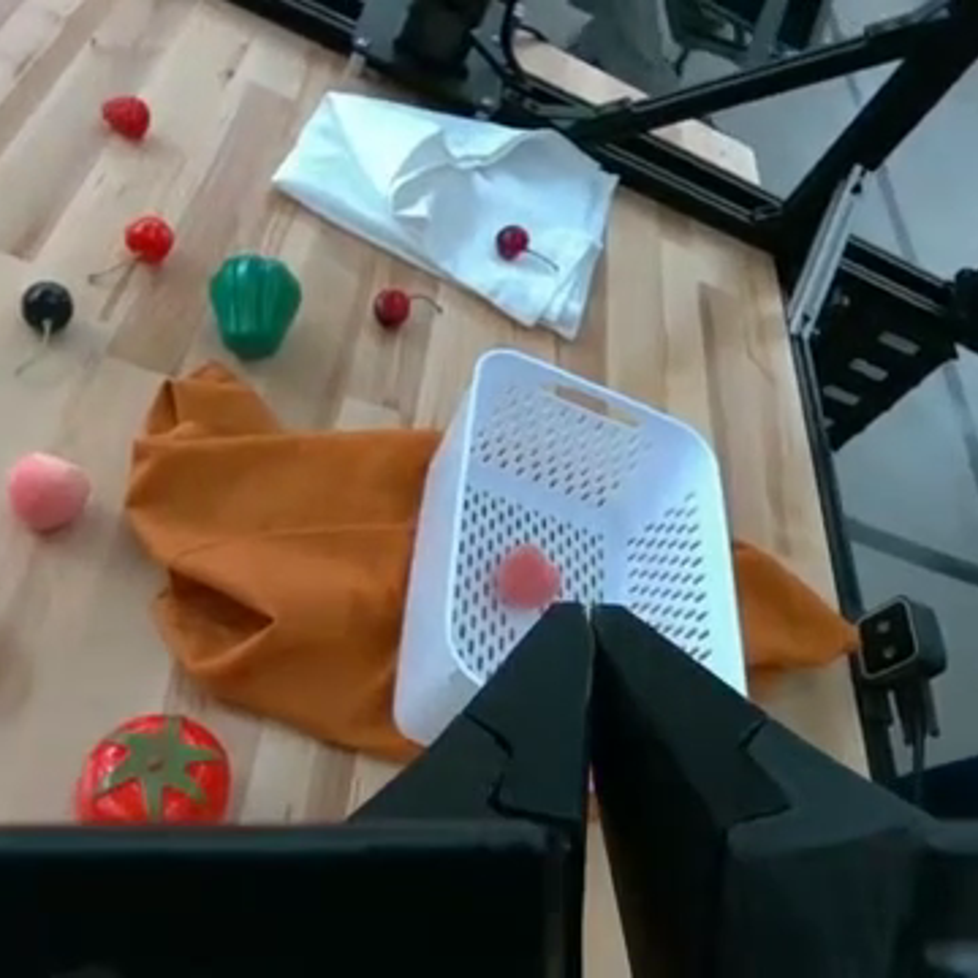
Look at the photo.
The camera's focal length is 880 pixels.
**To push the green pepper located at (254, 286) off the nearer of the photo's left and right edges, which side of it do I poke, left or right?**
right

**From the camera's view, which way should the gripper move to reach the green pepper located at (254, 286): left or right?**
left

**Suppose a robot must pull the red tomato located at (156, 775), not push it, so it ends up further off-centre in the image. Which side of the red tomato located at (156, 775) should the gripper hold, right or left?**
left

